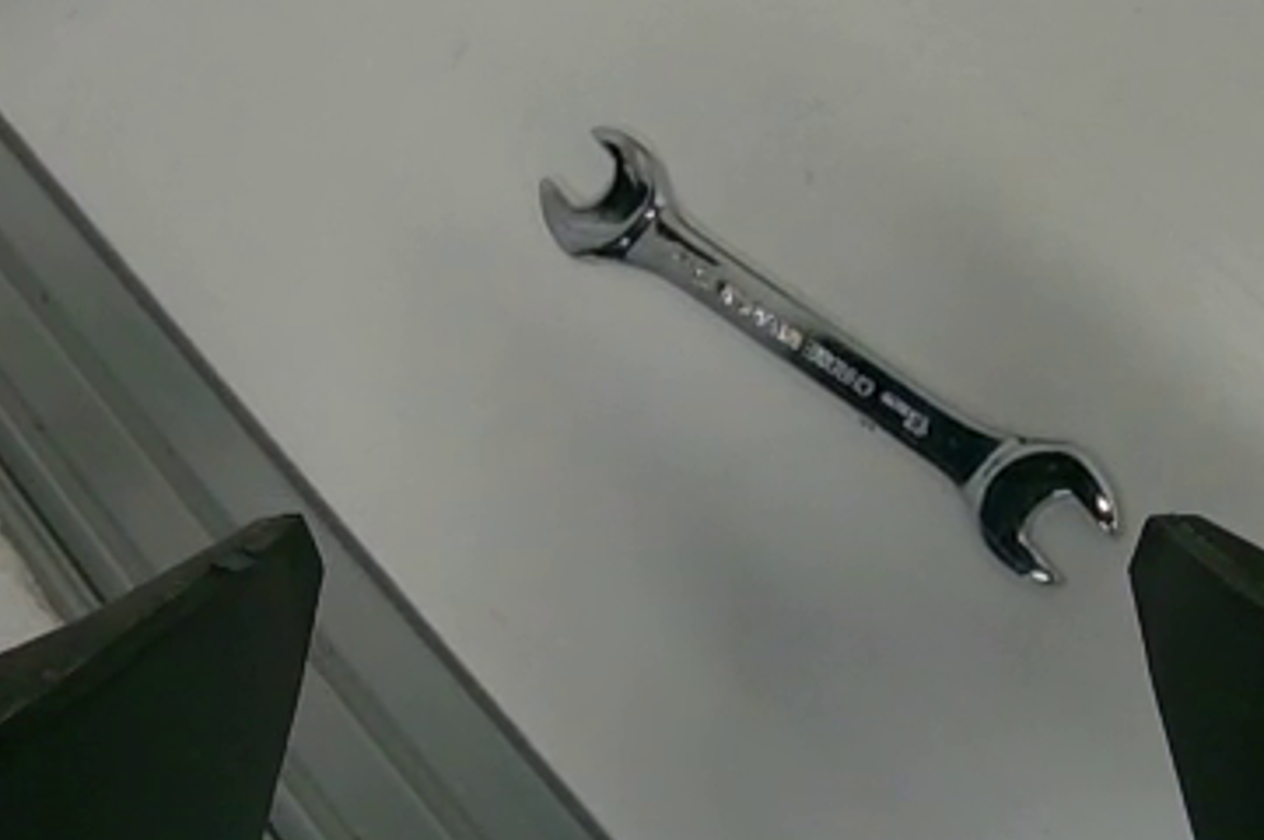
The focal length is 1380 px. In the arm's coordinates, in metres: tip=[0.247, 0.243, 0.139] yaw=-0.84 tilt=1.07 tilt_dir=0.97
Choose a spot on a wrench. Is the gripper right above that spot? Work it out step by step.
Wrench: at (1006, 474)
Where the gripper would land: (1012, 563)
Error right in the image ≈ 0.000 m
Error up in the image ≈ 0.018 m
Image right, in the arm's axes = (cos(yaw), sin(yaw)) = (cos(-0.84), sin(-0.84)) = (0.667, -0.745)
Image up, in the arm's axes = (-sin(yaw), cos(yaw)) = (0.745, 0.667)
Move = error right × image right + error up × image up = 0.000 × (0.667, -0.745) + 0.018 × (0.745, 0.667) = (0.013, 0.012) m
Goal = tip + move = (0.247, 0.243) + (0.013, 0.012) = (0.260, 0.255) m
Distance to move = √(0.013² + 0.012²) = 0.018 m
Lined up (within 0.02 m)? 0.018 < 0.02, so yes
